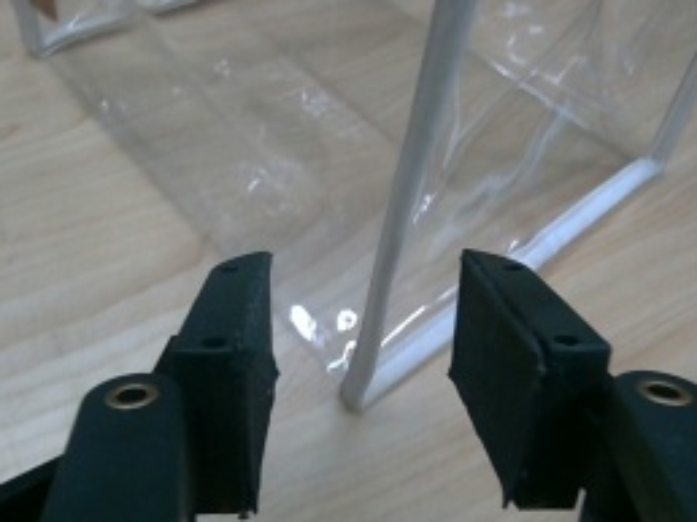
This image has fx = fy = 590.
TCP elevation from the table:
9.0 cm
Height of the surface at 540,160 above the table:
0.0 cm
